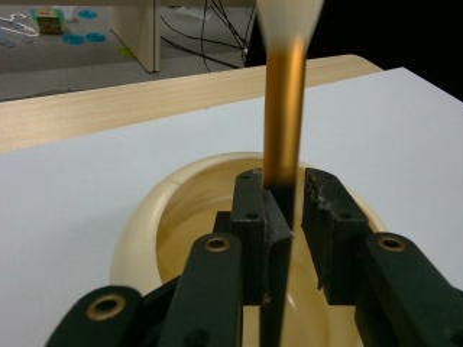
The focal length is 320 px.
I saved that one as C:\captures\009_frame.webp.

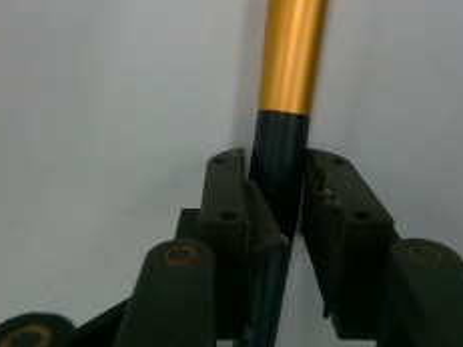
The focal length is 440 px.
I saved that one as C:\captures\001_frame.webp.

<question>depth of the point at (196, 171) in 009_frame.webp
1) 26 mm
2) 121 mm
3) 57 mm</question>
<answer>2</answer>
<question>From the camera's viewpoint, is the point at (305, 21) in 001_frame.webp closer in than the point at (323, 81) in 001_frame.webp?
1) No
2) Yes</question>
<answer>2</answer>
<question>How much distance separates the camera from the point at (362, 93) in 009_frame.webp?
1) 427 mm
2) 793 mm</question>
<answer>1</answer>
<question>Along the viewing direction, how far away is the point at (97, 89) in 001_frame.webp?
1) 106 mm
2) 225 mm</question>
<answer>1</answer>
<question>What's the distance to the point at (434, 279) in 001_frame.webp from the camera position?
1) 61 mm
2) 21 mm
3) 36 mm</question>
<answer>1</answer>
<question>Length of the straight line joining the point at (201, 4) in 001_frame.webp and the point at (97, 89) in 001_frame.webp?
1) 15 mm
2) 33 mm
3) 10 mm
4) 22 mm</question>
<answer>2</answer>
